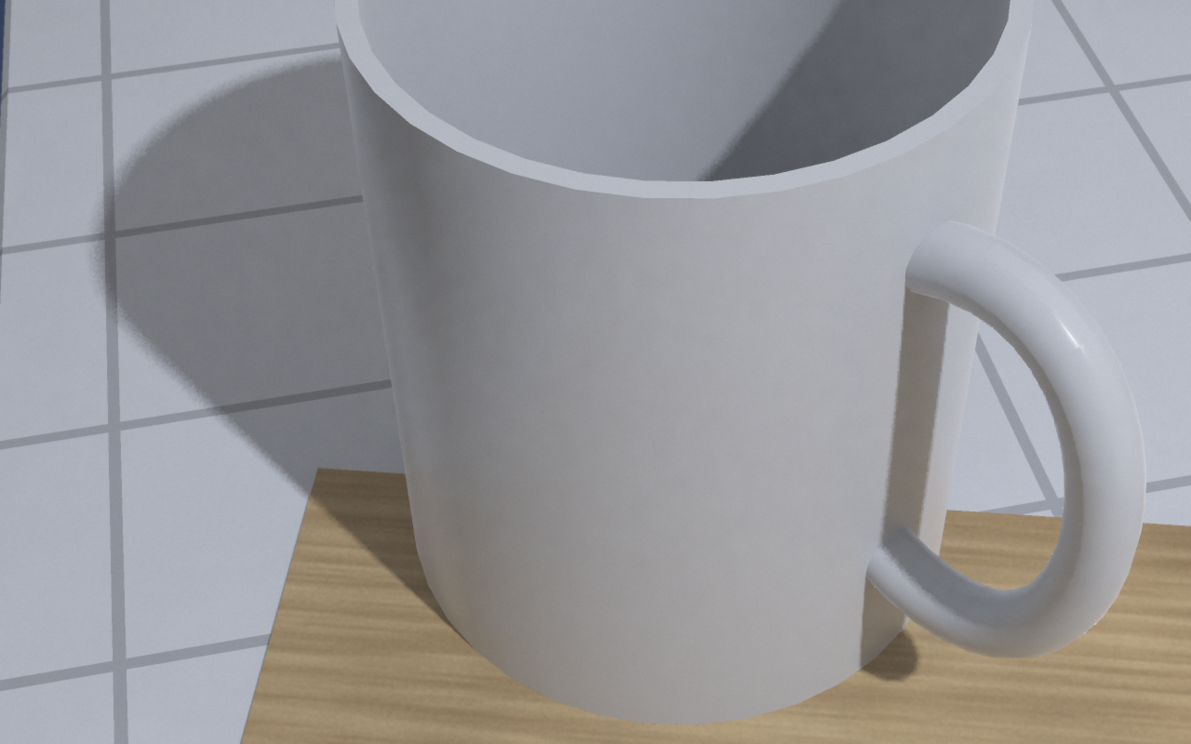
**Question:** Quick one: depth of the spot at (x=1122, y=519)? Answer in a sentence.
**Answer:** The spot at (x=1122, y=519) sits about 23.2 centimeters away.

**Question:** Quick one: depth of the spot at (x=683, y=255)? Answer in a sentence.
**Answer:** The spot at (x=683, y=255) sits about 22.0 centimeters away.

**Question:** Quick one: depth of the mug at (x=716, y=344)? Answer in a sentence.
**Answer:** The mug at (x=716, y=344) sits about 23.1 centimeters away.

